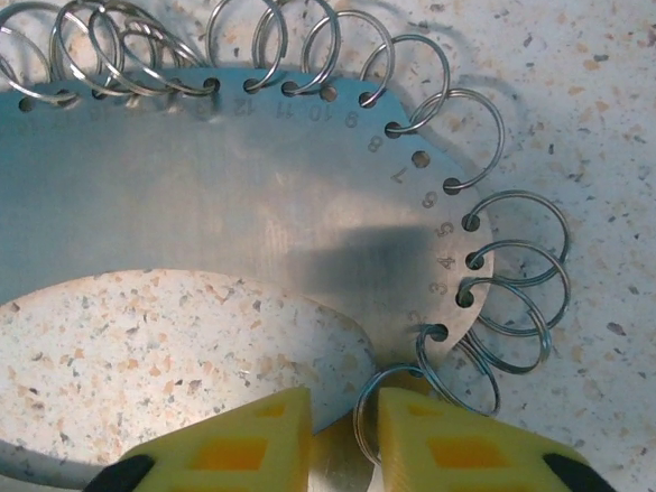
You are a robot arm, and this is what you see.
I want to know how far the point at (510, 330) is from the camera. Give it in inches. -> 4.0 in
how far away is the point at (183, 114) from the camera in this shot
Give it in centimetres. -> 11.1 cm
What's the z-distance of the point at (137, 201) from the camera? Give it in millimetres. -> 112 mm
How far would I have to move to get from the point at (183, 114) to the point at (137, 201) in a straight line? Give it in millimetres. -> 25 mm
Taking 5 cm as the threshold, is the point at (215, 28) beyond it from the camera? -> yes
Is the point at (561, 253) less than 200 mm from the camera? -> yes
